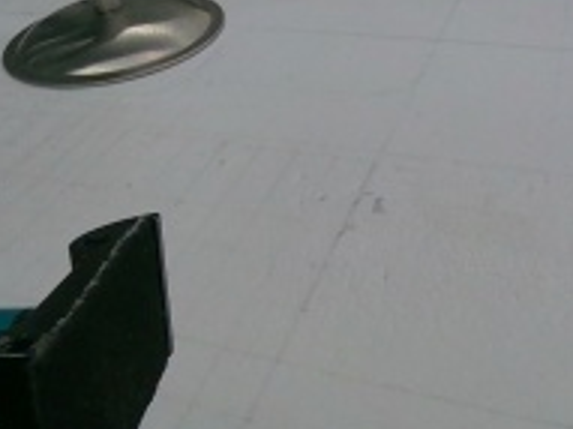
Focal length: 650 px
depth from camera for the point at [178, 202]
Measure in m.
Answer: 0.298 m
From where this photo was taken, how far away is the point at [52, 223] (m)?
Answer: 0.298 m
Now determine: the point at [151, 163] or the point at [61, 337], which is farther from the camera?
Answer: the point at [151, 163]
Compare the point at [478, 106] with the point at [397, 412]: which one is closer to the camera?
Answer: the point at [397, 412]
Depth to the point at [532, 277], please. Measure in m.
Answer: 0.234 m
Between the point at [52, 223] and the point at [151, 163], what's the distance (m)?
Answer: 0.055 m
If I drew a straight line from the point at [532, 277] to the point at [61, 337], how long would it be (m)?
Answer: 0.200 m
